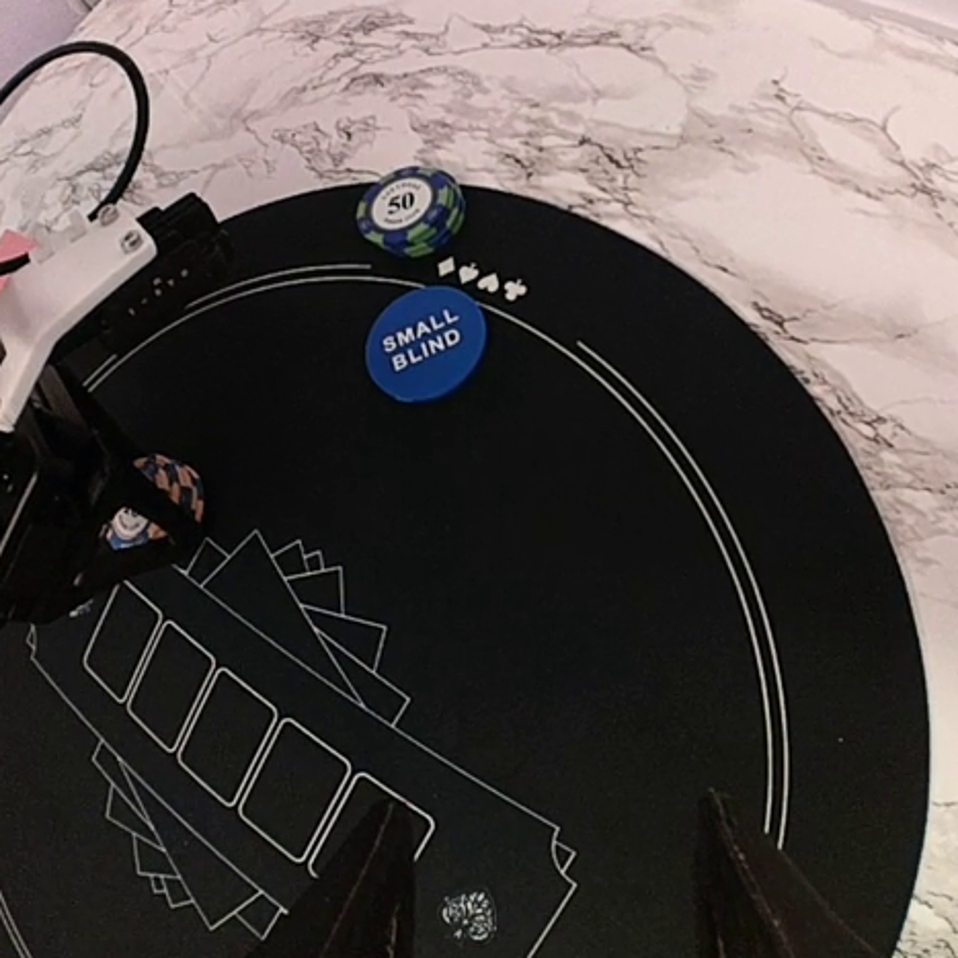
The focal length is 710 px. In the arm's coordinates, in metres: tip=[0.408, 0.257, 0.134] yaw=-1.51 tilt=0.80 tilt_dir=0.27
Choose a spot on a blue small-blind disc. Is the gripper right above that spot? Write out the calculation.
Blue small-blind disc: at (429, 337)
Where the gripper would land: (635, 764)
Offset right in the picture: about -0.070 m
Offset up in the picture: about 0.153 m
Picture right, in the arm's axes = (cos(yaw), sin(yaw)) = (cos(-1.51), sin(-1.51)) = (0.061, -0.998)
Picture up, in the arm's axes = (-sin(yaw), cos(yaw)) = (0.998, 0.061)
Move = offset right * picture right + offset up * picture up = -0.070 * (0.061, -0.998) + 0.153 * (0.998, 0.061) = (0.148, 0.079) m
Target = tip + move = (0.408, 0.257) + (0.148, 0.079) = (0.556, 0.336) m
Distance to move = sqrt(0.148^2 + 0.079^2) = 0.168 m
Lined up (within 0.02 m)? 0.168 >= 0.02, so no
